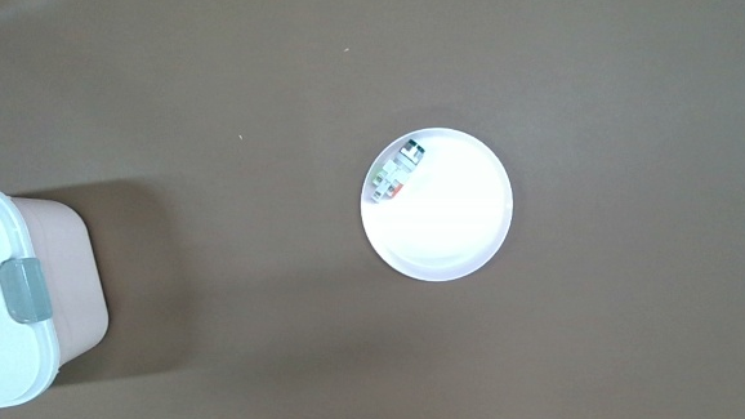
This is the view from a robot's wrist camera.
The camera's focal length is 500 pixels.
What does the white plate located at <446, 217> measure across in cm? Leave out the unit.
18.7
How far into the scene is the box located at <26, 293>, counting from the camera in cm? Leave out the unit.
49.6
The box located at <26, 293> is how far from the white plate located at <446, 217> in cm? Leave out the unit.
45.8
